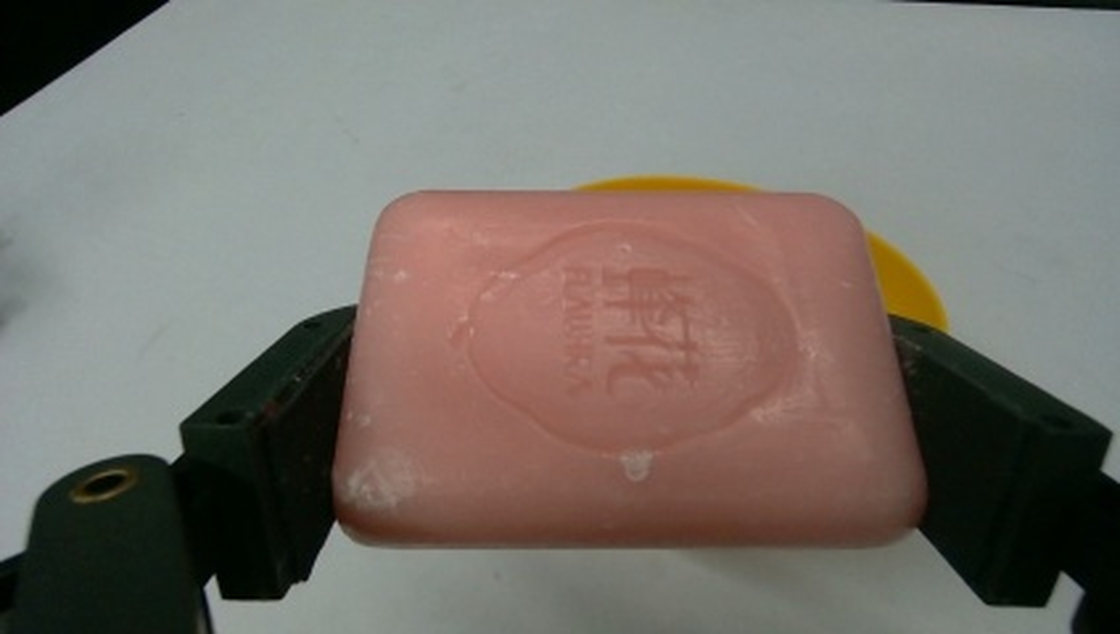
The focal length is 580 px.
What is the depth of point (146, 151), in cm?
37.4
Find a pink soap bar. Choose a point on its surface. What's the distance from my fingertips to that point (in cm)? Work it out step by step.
Where the fingertips would meet: at (604, 350), depth: about 11.2 cm
Pink soap bar: at (624, 381), depth: about 7.5 cm
Ahead = object depth - fingertip depth = 7.5 - 11.2 = -3.7 cm
Right of the fingertips: about 0.0 cm
Down from the fingertips: about 0.2 cm
Straight-line distance = sqrt(ahead^2 + right^2 + down^2) = sqrt((-3.7)^2 + 0.0^2 + 0.2^2) = 3.7 cm
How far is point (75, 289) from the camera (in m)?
0.31
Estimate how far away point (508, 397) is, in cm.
7.4
